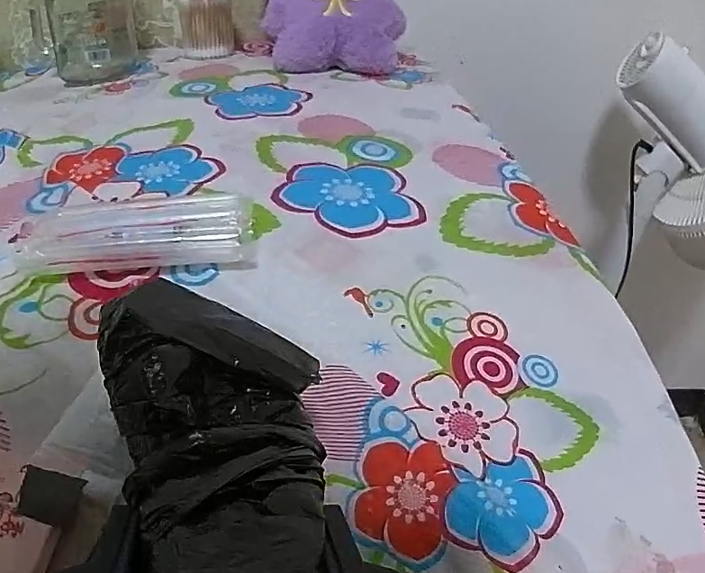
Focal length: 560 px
| pixel (519, 72) camera range | 67.6 cm |
| proximity winner pixel (166, 322) vs pixel (193, 214) | pixel (166, 322) |
| depth order pixel (469, 155) vs pixel (571, 484) - farther | pixel (469, 155) |
| pixel (411, 404) camera range | 18.6 cm |
| pixel (288, 272) range from camera | 23.9 cm |
| distance between pixel (288, 272) and pixel (411, 404) | 8.5 cm |
| distance from pixel (519, 72) to pixel (469, 155) | 39.5 cm |
| 3D dist pixel (166, 322) to pixel (571, 484) | 13.6 cm |
